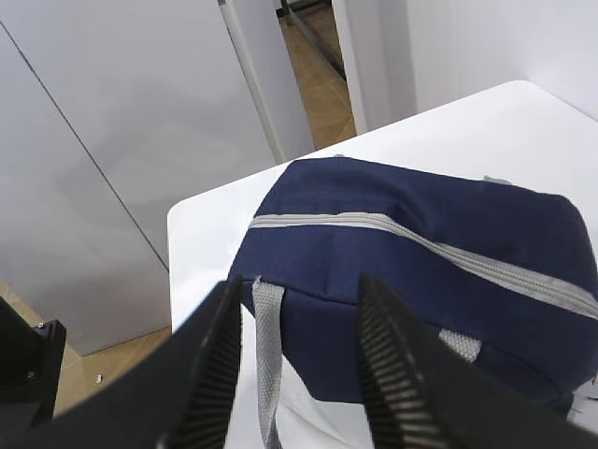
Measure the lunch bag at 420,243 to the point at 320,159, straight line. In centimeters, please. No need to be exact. Taking depth into account, the lunch bag at 420,243 and the point at 320,159 are 11cm apart.
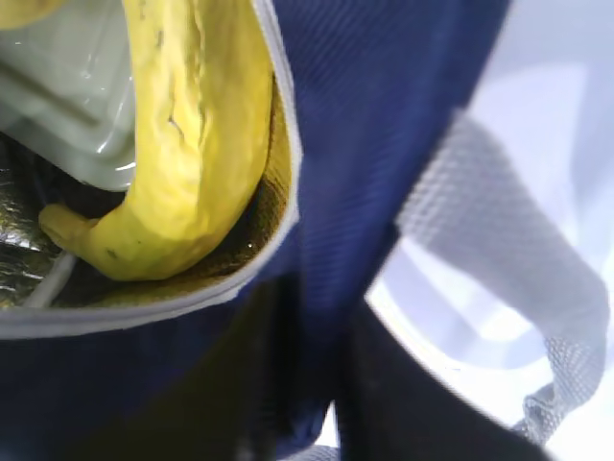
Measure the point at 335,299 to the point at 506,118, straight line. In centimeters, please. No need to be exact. Taking depth into account, the point at 335,299 and the point at 506,118 are 11cm apart.
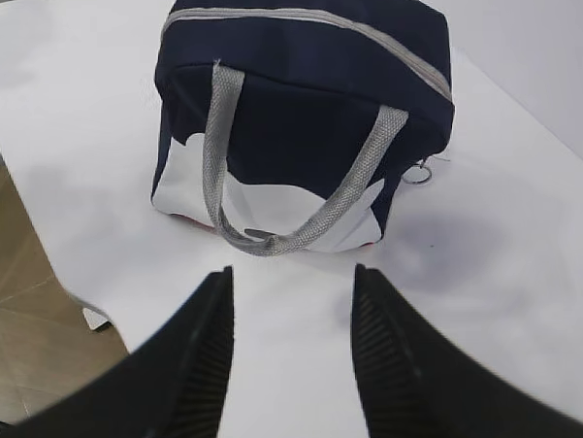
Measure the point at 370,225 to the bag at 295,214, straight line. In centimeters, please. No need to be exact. Taking depth into account, the point at 370,225 and the bag at 295,214 are 11cm apart.
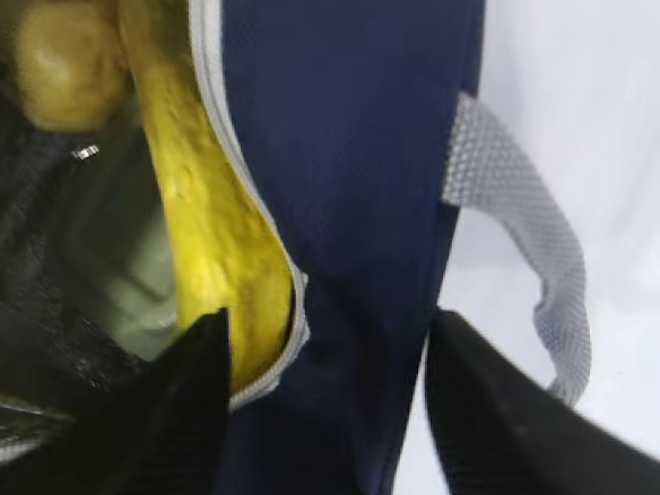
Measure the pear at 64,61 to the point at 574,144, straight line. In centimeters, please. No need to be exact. Taking depth into account, the pear at 64,61 and the point at 574,144 are 27cm apart.
